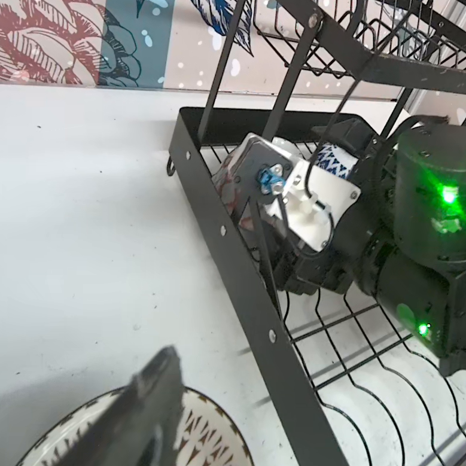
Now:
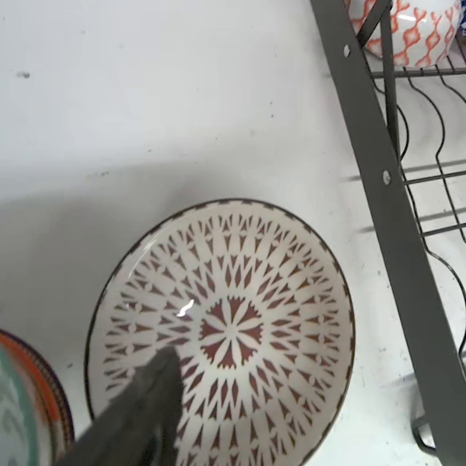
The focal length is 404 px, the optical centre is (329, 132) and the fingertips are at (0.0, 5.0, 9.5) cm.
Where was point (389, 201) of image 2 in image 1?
[278, 359]
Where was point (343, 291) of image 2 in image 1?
out of view
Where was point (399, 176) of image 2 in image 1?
[285, 335]
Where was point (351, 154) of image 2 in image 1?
[238, 326]
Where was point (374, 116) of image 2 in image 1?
[254, 283]
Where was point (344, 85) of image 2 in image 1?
[224, 262]
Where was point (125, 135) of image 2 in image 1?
out of view
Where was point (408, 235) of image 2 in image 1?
[301, 390]
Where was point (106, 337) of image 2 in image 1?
out of view
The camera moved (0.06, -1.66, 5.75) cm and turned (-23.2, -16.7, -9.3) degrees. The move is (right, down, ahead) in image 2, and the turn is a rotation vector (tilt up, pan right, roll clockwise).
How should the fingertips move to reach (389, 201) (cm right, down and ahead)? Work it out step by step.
In image 1: (278, 359)
Lens distortion: small, but non-square pixels can throw off triangulation
Estimated depth: about 25.2 cm
Right of the camera: about 3.8 cm
Down from the camera: about 4.0 cm
From the fingertips = (right, down, depth) - fingertips = (3.8, 4.0, 25.2) - (0.0, 5.0, 9.5) = (3.8, -1.0, 15.7) cm
Between the fingers? no
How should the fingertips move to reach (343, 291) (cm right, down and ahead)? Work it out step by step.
In image 1: out of view, so can't triangulate
Estimated depth: about 19.3 cm
Right of the camera: about 0.7 cm
Down from the camera: about 7.1 cm
From the fingertips = (right, down, depth) - fingertips = (0.7, 7.1, 19.3) - (0.0, 5.0, 9.5) = (0.7, 2.1, 9.8) cm
Between the fingers? no
